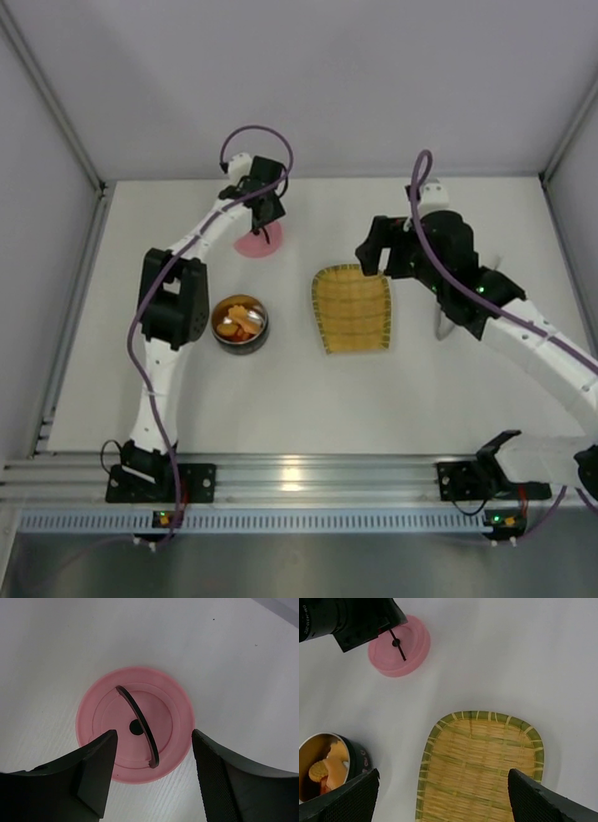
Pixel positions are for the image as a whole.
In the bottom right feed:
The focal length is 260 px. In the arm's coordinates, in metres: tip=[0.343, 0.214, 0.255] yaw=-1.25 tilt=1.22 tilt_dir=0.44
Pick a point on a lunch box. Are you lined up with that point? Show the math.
Lunch box: at (360, 759)
Spot straight below the gripper: (493, 803)
Offset right in the image ≈ -0.204 m
Offset up in the image ≈ 0.071 m
Image right, in the arm's axes = (cos(yaw), sin(yaw)) = (cos(-1.25), sin(-1.25)) = (0.315, -0.949)
Image up, in the arm's axes = (-sin(yaw), cos(yaw)) = (0.949, 0.315)
Move = offset right · image right + offset up · image up = -0.204 · (0.315, -0.949) + 0.071 · (0.949, 0.315) = (0.003, 0.216) m
Target = tip + move = (0.343, 0.214) + (0.003, 0.216) = (0.346, 0.430) m
Distance to move = √(0.003² + 0.216²) = 0.216 m
Lined up (within 0.02 m)? 0.216 ≥ 0.02, so no
